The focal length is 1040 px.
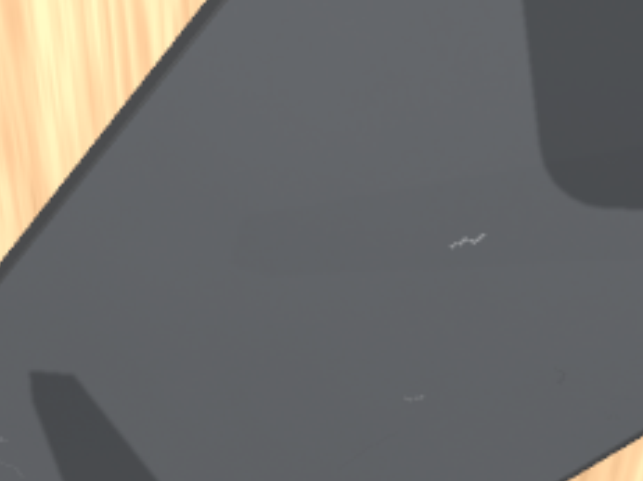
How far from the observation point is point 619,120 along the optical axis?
0.11 metres

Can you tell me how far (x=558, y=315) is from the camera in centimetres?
12.5

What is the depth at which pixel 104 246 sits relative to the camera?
137 mm

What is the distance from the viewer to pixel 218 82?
121 mm

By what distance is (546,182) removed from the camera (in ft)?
0.39

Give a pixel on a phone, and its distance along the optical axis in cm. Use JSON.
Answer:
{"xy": [388, 248], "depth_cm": 12.7}

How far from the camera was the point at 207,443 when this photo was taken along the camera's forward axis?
151mm

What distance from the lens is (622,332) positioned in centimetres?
12.4

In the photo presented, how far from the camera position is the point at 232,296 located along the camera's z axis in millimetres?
136

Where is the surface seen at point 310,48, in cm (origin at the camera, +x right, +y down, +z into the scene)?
(-0.1, -2.1, 11.6)
